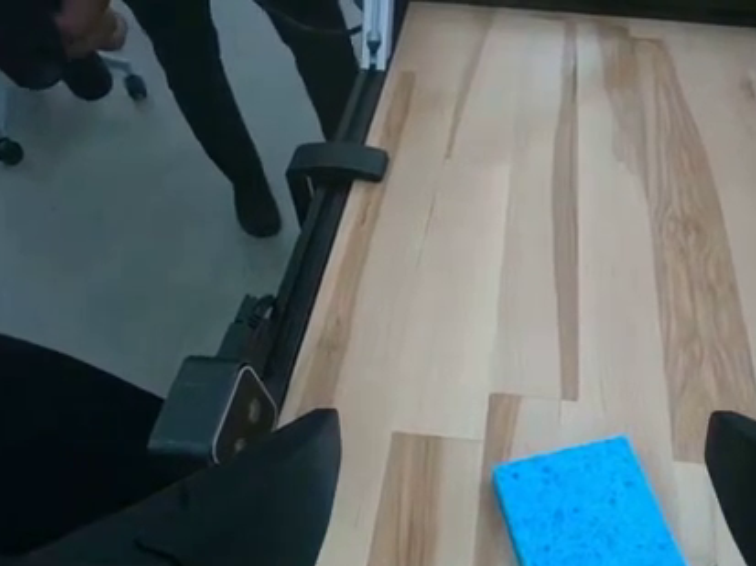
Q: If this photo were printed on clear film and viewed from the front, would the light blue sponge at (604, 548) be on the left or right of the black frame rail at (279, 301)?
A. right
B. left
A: A
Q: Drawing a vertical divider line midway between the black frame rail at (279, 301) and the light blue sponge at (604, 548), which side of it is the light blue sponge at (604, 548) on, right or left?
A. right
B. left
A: A
